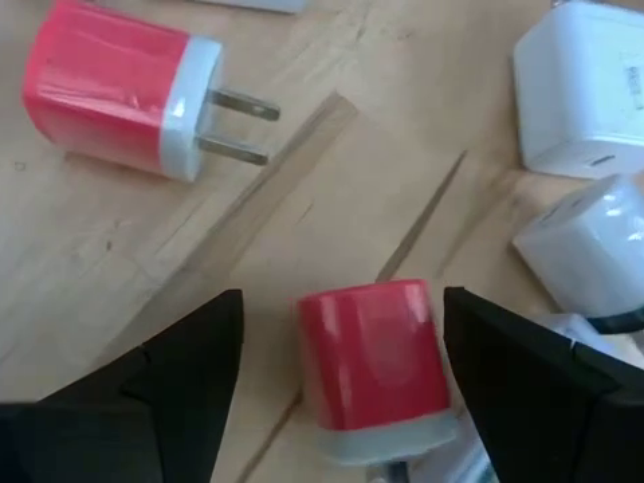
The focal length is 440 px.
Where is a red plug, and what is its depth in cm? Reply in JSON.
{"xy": [374, 365], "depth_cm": 8.6}
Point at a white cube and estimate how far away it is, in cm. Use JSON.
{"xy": [600, 87], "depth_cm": 12.0}
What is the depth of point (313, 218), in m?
0.122
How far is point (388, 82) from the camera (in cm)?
13.8
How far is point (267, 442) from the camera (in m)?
0.107
